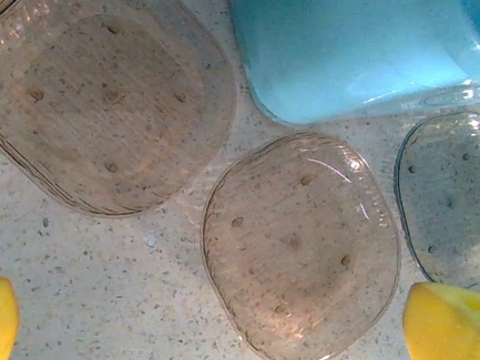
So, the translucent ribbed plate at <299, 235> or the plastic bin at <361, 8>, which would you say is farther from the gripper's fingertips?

translucent ribbed plate

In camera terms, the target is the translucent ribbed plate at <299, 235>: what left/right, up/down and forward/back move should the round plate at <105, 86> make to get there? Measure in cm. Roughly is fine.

13 right, 10 down, 3 forward

